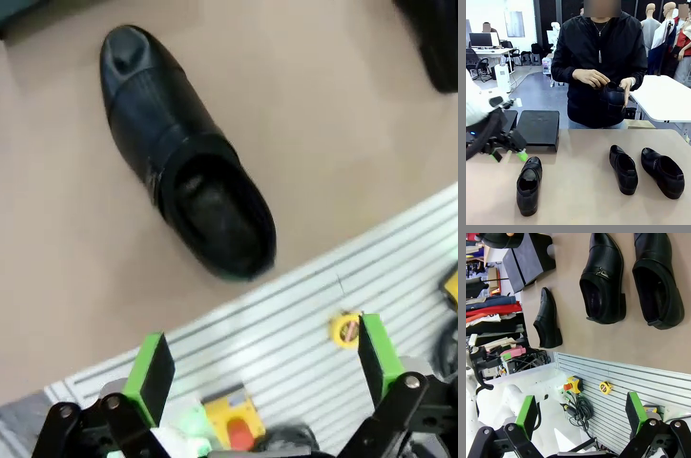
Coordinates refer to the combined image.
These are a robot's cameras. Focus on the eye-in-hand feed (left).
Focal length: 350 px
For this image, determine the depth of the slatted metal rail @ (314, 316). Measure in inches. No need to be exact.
~21 in
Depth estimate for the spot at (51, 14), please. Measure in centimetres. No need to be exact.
~30 cm
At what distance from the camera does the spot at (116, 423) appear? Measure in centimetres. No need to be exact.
~9 cm
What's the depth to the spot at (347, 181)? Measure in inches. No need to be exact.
~15 in
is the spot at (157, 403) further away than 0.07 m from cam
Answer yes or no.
yes
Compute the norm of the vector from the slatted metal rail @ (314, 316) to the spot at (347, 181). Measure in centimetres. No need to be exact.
~26 cm
